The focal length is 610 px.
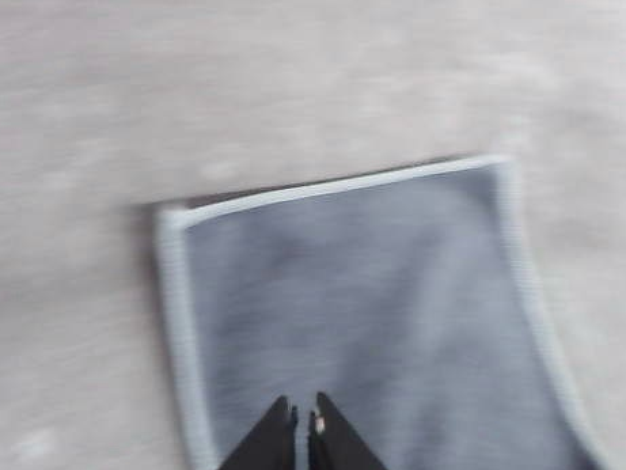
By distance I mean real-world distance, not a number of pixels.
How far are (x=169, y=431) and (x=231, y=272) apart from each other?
8.1 centimetres

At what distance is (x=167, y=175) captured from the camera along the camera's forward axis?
29.8 cm

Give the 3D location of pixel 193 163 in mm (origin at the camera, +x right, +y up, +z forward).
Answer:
(-60, 35, 308)

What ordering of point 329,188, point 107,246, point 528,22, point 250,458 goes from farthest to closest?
point 528,22 → point 329,188 → point 107,246 → point 250,458

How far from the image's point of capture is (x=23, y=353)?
0.775 ft

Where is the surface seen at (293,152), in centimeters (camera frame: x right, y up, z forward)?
(-1.1, 4.6, 34.8)

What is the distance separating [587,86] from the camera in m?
0.56

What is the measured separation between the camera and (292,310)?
312 mm

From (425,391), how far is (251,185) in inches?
5.90

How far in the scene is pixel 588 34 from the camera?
23.47 inches

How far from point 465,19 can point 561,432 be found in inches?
12.17

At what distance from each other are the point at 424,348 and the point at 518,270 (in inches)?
4.46

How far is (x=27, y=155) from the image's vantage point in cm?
26.3

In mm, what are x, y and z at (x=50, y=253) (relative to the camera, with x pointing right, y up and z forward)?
(-109, -8, 255)

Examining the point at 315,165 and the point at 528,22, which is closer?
the point at 315,165

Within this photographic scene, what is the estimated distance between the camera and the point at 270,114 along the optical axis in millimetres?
347

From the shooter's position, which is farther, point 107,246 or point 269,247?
point 269,247

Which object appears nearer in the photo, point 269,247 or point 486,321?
point 269,247

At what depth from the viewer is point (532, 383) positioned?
1.305 ft

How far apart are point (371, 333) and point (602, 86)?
38.4 cm

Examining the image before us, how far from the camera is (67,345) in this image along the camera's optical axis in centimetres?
24.6

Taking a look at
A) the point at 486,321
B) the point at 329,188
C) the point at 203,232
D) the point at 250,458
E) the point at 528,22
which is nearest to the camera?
the point at 250,458

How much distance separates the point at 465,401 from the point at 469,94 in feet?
0.74
